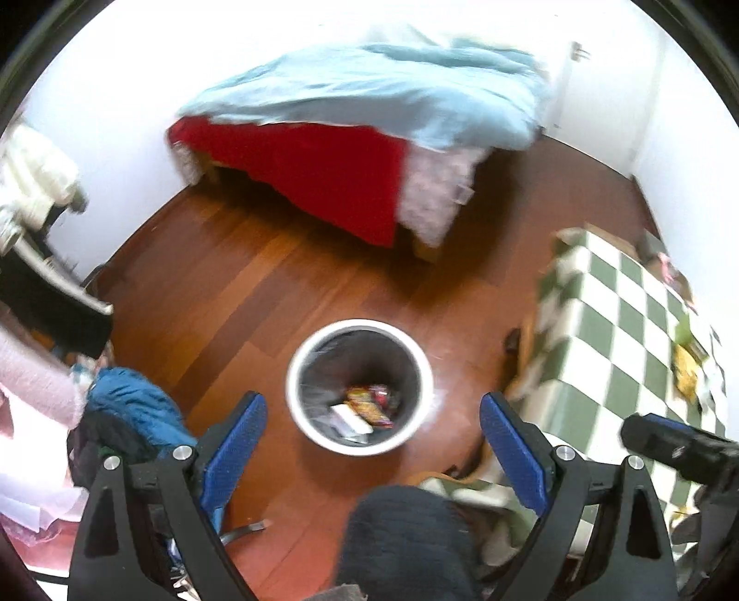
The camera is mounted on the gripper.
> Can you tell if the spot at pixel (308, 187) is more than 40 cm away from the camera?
yes
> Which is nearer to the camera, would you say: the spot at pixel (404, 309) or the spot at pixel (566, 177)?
the spot at pixel (404, 309)
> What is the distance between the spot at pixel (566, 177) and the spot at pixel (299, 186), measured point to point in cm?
171.1 cm
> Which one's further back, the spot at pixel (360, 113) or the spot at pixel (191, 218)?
the spot at pixel (191, 218)
